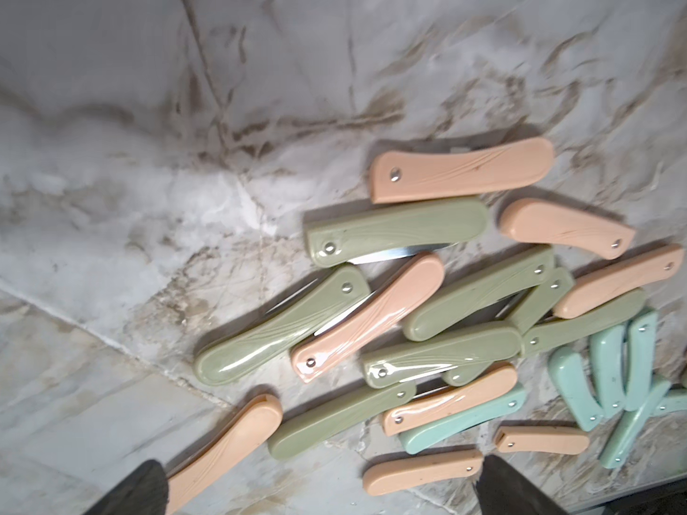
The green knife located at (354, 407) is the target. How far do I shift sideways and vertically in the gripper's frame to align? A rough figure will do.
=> It's 20 mm right and 57 mm down in the gripper's frame.
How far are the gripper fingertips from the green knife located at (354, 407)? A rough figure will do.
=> 100 mm in a straight line.
